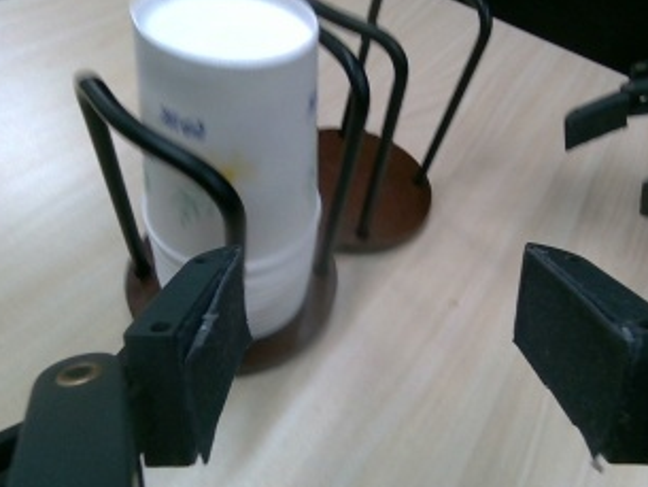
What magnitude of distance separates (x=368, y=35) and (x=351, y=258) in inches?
5.02

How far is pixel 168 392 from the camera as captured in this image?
0.069 metres

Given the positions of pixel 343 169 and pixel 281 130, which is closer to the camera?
pixel 281 130

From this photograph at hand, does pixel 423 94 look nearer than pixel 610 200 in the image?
No

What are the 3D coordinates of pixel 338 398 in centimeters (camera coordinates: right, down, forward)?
(0.7, 7.4, 21.8)

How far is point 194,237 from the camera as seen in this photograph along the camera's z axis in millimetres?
166

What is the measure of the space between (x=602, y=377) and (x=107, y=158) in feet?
0.534

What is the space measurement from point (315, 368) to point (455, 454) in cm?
7.5

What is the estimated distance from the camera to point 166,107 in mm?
136

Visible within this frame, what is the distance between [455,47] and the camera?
0.459m

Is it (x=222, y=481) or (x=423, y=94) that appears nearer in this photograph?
(x=222, y=481)

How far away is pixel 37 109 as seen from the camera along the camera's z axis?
314mm

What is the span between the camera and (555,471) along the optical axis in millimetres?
209

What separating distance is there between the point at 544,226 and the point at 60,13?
424 mm

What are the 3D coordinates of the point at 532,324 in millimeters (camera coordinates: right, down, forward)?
(42, 16, 92)

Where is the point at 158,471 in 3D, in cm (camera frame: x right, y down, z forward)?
(-6.7, 9.2, 18.7)

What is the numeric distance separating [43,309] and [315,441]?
5.70 inches

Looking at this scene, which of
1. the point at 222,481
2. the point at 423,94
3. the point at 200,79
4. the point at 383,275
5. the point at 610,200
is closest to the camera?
the point at 200,79

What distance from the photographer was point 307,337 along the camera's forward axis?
22.4 cm

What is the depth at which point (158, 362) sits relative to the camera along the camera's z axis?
0.222ft

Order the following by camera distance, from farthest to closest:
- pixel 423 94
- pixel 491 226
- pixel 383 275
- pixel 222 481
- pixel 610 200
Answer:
pixel 423 94, pixel 610 200, pixel 491 226, pixel 383 275, pixel 222 481

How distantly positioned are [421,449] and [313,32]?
0.585ft

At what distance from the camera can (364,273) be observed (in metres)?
0.266
